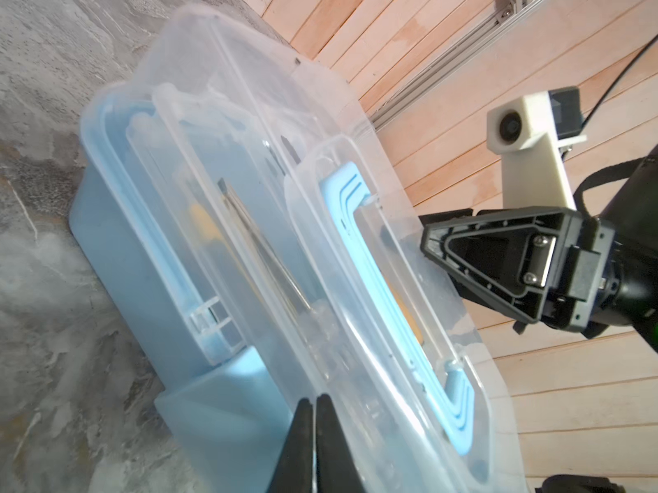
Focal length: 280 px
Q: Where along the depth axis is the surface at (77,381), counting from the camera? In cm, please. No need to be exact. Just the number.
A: 12
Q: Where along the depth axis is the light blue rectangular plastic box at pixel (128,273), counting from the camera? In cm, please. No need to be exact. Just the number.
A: 13
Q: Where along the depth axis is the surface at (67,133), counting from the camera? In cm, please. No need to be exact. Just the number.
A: 16
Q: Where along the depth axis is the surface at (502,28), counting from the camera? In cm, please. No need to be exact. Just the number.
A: 65
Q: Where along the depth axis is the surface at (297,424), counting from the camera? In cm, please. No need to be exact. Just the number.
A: 8
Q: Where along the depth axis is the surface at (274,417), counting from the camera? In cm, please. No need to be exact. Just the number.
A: 10
